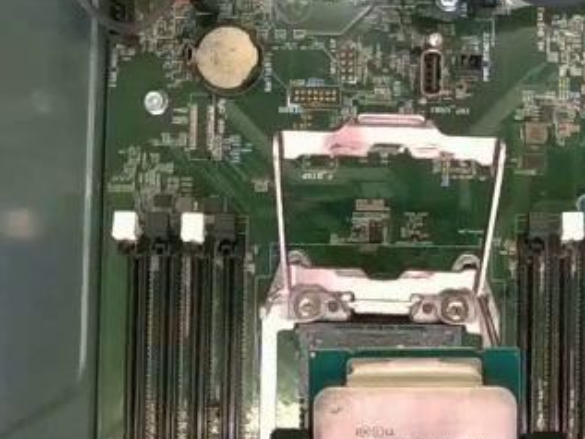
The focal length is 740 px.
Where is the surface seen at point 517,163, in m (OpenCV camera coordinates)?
(0.073, -0.018, 0.231)

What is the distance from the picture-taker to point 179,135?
0.243 metres

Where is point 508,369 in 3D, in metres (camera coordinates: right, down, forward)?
(0.047, 0.033, 0.158)

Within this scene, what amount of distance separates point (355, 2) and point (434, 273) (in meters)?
0.092

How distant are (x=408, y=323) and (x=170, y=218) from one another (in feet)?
0.266

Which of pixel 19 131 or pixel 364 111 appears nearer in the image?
pixel 19 131

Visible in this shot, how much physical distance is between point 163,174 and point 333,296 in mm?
68

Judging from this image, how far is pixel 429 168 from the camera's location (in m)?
0.234

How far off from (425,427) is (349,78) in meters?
0.123

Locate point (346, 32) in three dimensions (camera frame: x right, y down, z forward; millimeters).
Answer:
(18, -61, 237)

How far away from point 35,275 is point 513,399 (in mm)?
131

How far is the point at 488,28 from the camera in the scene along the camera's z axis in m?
0.232

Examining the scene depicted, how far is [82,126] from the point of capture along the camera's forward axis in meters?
0.234

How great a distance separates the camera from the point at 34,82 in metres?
0.202

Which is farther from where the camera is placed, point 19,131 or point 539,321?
point 539,321

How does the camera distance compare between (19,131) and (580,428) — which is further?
(580,428)

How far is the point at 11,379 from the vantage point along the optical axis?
0.646ft

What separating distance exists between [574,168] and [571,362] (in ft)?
0.204

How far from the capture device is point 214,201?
242mm

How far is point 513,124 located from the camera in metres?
0.231

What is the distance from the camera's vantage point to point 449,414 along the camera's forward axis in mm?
153
